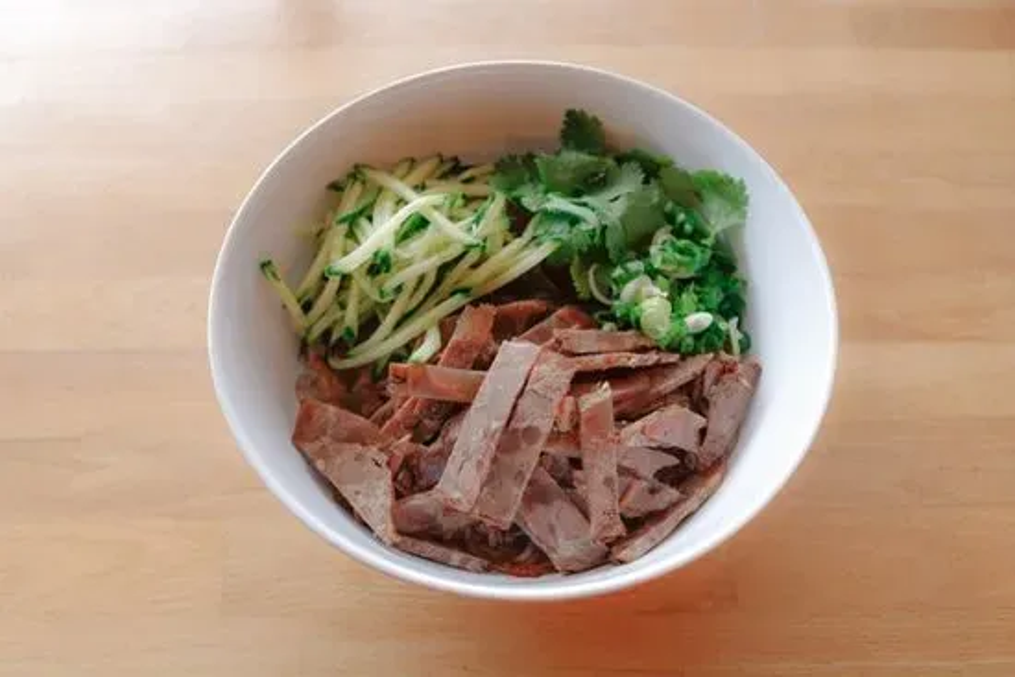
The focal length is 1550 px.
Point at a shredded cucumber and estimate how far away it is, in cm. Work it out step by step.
Position in the image: (403, 259)
Edge pixels: (296, 329), (506, 200)
Size in pixels = sqrt((506 - 296)^2 + (329 - 200)^2) = 246 px
Real size ≈ 7.7 cm
Distance = focal length * real size / size in pixels = 1550 * 7.7 / 246 = 48.5 cm
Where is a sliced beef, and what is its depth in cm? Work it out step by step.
Position in the image: (523, 439)
Edge pixels: (489, 522), (558, 355)
Size in pixels = sqrt((558 - 489)^2 + (522 - 355)^2) = 181 px
Real size ≈ 5.3 cm
Distance = focal length * real size / size in pixels = 1550 * 5.3 / 181 = 45.4 cm
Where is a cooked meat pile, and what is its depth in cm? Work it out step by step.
Position in the image: (526, 441)
Edge pixels: (301, 449), (737, 430)
Size in pixels = sqrt((737 - 301)^2 + (449 - 430)^2) = 436 px
Real size ≈ 12.8 cm
Distance = focal length * real size / size in pixels = 1550 * 12.8 / 436 = 45.5 cm
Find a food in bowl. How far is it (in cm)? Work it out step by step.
Position in the image: (523, 353)
Edge pixels: (298, 415), (744, 297)
Size in pixels = sqrt((744 - 298)^2 + (415 - 297)^2) = 461 px
Real size ≈ 14.0 cm
Distance = focal length * real size / size in pixels = 1550 * 14.0 / 461 = 47.1 cm
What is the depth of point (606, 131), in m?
0.500
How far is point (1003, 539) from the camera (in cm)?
48.7
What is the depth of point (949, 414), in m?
0.507
